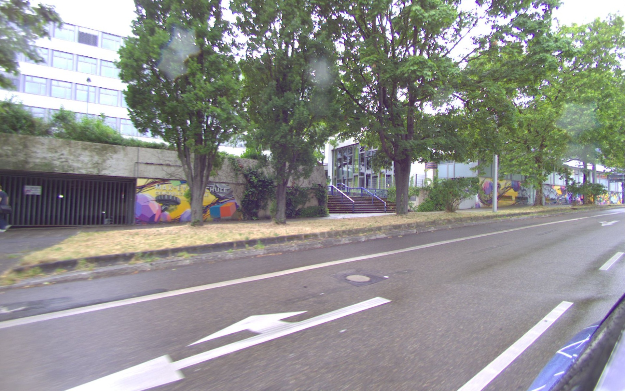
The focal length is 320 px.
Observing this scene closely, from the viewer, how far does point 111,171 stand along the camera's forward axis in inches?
630

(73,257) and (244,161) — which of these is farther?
(244,161)

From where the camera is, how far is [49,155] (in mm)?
14797

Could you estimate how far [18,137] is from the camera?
14.3 m

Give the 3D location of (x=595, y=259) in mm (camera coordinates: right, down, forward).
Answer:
(6627, 1495, 7453)

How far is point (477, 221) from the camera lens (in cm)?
1604

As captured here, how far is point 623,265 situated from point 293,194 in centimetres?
1627

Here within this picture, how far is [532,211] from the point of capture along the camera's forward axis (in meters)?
22.0

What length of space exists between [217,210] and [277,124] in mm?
9224

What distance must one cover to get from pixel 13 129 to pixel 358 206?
2261 centimetres

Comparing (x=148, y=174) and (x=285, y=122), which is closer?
(x=285, y=122)

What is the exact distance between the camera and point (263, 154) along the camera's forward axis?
39.8ft

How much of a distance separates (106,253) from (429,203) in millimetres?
27369

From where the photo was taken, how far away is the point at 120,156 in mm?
16311

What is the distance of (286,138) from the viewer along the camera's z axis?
1073cm

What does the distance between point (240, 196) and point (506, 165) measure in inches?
804

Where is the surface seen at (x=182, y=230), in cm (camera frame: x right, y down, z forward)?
(-430, 128, 1101)

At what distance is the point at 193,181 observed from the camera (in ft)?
40.1

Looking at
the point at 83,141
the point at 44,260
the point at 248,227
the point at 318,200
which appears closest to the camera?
the point at 44,260

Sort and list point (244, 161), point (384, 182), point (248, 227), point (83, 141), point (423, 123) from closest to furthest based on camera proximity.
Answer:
1. point (248, 227)
2. point (83, 141)
3. point (423, 123)
4. point (244, 161)
5. point (384, 182)

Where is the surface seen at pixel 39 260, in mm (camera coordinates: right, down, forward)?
(-4980, 1218, 5993)

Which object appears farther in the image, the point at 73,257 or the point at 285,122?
the point at 285,122

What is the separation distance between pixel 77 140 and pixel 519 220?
77.4 ft
